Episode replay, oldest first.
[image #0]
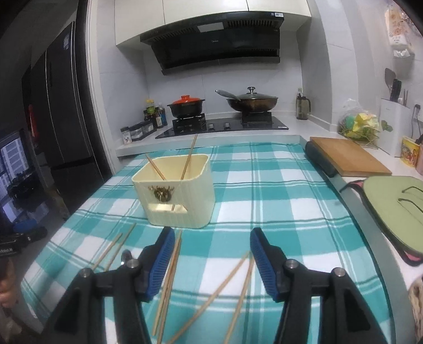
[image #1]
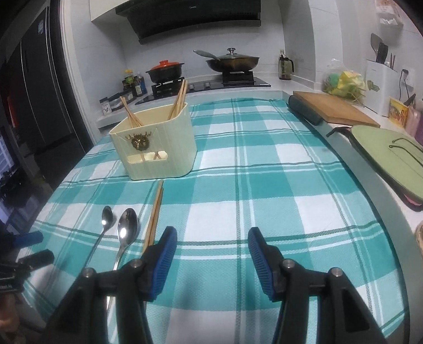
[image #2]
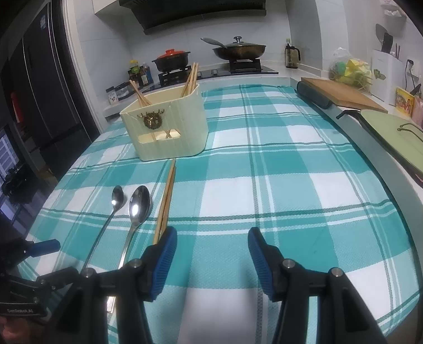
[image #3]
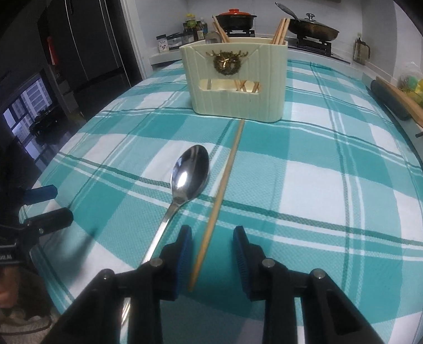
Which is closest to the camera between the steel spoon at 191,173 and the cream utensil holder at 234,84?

The steel spoon is closer.

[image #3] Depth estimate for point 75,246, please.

Estimated at 14.4 cm.

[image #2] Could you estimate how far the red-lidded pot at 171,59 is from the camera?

The depth is 84.6 cm.

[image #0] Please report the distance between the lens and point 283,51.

Depth: 98.9 cm.

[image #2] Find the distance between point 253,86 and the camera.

Estimated at 70.6 cm.

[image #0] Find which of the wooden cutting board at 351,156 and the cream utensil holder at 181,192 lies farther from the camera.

Looks like the wooden cutting board.

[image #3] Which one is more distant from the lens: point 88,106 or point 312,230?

I'd go with point 88,106.

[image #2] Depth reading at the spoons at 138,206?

It's 23.9 cm away.

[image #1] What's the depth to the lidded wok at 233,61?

About 78.3 cm from the camera.

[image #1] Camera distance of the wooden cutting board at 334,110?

Close to 38.0 cm.

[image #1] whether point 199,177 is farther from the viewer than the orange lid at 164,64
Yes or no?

No.

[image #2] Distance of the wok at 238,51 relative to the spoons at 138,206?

Roughly 91.6 cm.

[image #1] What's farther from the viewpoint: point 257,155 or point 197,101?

Point 197,101 lies farther out.

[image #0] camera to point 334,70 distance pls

It's roughly 60.3 cm from the lens.

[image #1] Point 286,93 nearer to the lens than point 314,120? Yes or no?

No.

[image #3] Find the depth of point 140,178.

Approximately 20.5 cm.

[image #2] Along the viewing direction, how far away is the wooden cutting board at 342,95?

Depth: 35.2 cm.

